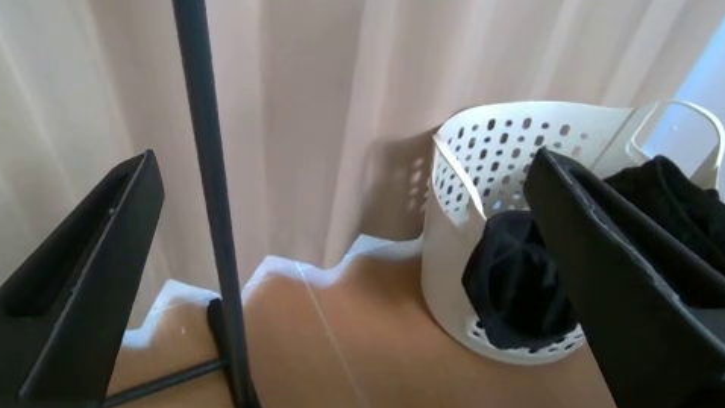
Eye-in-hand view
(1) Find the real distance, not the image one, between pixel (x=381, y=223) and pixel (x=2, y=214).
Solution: ~0.662 m.
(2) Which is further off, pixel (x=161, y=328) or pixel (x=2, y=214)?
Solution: Pixel (x=161, y=328).
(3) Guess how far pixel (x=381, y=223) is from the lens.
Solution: ~1.031 m.
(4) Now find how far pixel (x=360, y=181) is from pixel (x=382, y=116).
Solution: ~0.133 m.
